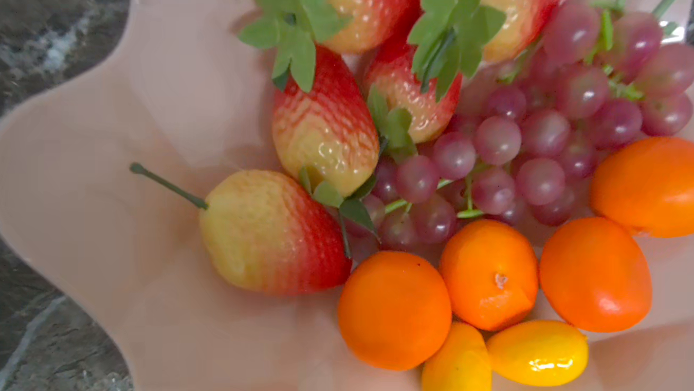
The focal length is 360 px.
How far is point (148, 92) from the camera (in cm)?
11.0
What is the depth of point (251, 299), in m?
0.126
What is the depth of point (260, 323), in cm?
12.6
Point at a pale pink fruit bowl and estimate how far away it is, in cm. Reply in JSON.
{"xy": [243, 365], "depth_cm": 11.7}
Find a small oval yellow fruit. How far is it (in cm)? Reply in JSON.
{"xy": [536, 352], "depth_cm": 13.4}
